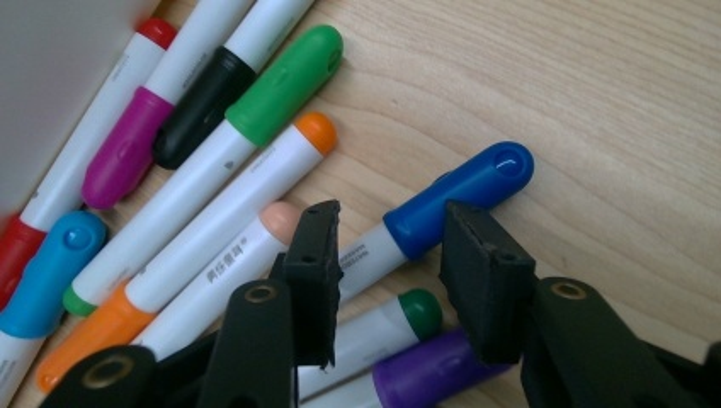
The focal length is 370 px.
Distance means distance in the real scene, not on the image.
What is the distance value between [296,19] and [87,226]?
0.10 meters

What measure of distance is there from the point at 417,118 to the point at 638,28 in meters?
0.08

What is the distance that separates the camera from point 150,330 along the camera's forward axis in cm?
12.1

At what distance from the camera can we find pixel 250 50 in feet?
0.41

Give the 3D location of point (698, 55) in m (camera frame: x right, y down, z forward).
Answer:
(0.105, -0.046, 0.114)

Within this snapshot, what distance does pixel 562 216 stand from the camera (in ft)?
0.38

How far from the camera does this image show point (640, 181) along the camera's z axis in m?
0.11

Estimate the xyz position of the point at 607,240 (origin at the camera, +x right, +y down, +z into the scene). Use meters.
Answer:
(0.076, 0.011, 0.112)

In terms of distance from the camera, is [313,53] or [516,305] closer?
[516,305]

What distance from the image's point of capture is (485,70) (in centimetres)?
12.5

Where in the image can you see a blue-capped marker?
(451, 199)

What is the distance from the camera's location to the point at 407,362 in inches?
4.27

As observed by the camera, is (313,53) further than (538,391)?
Yes

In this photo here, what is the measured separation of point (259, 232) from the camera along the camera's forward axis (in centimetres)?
11.8

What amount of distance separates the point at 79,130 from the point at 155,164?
28 millimetres

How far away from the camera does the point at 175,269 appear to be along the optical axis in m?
0.12

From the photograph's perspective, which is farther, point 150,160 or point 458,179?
point 150,160

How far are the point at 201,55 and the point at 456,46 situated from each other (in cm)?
9.1
